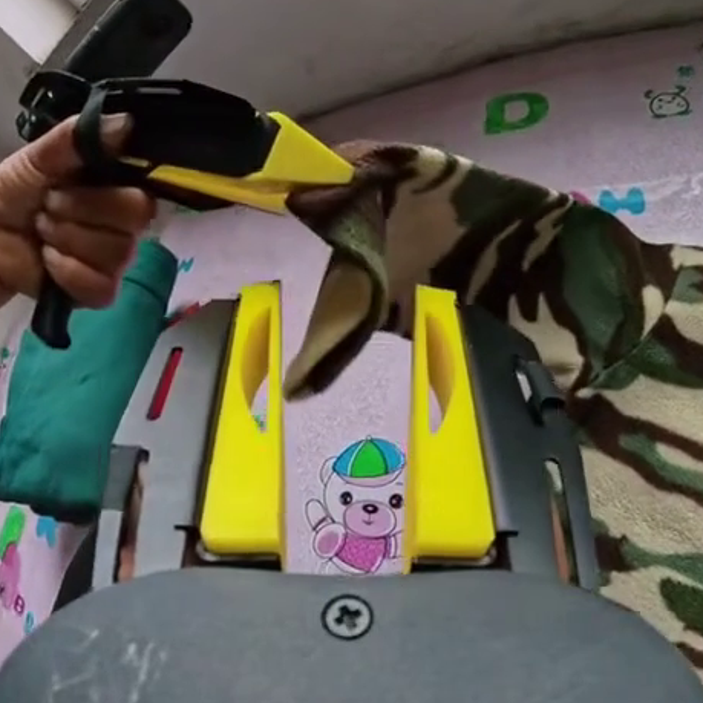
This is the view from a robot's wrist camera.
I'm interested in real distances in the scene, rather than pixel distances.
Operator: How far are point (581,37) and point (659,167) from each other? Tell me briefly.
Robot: It's about 35.2 cm.
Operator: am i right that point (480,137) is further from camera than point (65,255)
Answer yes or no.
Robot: Yes
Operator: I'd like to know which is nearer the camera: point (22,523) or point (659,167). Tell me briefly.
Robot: It's point (659,167).
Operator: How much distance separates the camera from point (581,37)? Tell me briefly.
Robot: Close to 55.7 cm.
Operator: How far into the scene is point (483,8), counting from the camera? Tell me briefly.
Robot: 56.4 cm from the camera.
